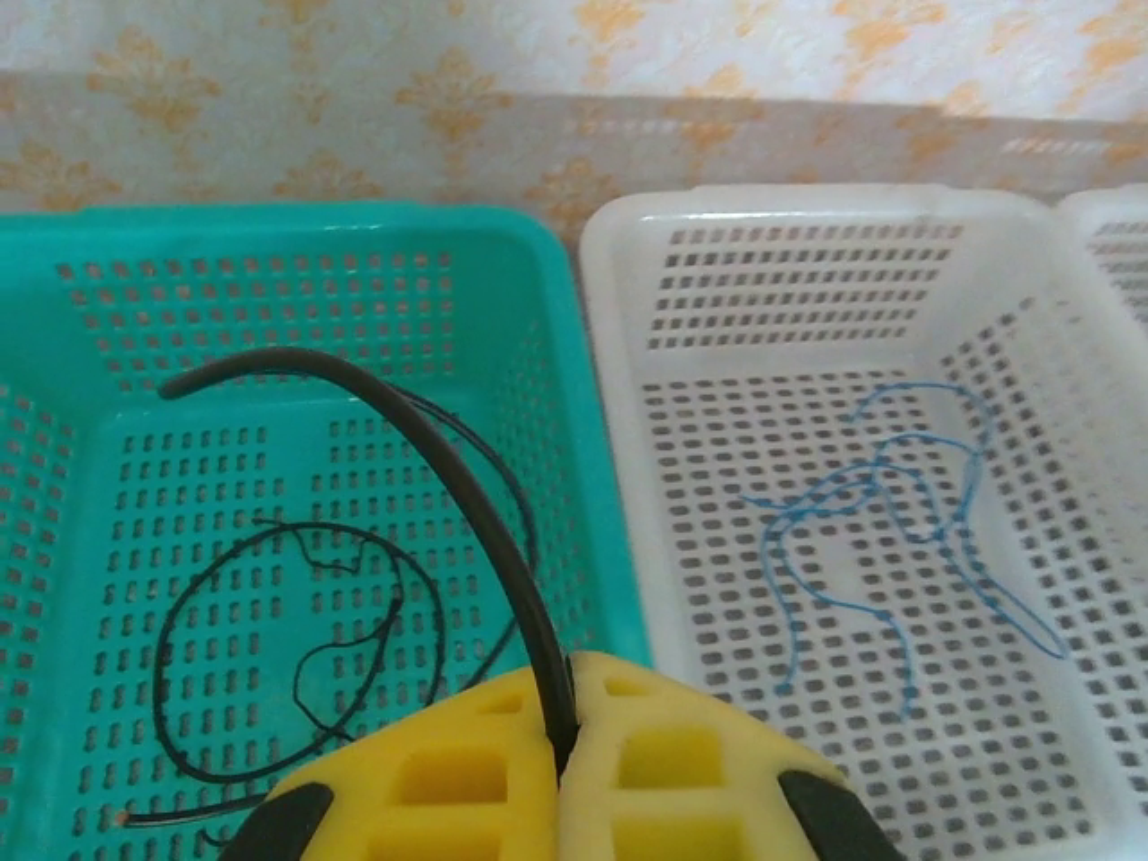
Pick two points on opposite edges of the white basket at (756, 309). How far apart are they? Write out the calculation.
True size ≈ 29.0 cm
Edge pixels: (864, 187), (864, 793)
Size in pixels = 793 - 187 = 606 px
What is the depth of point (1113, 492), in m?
0.333
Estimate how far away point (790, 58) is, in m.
0.365
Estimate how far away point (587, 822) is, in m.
0.056
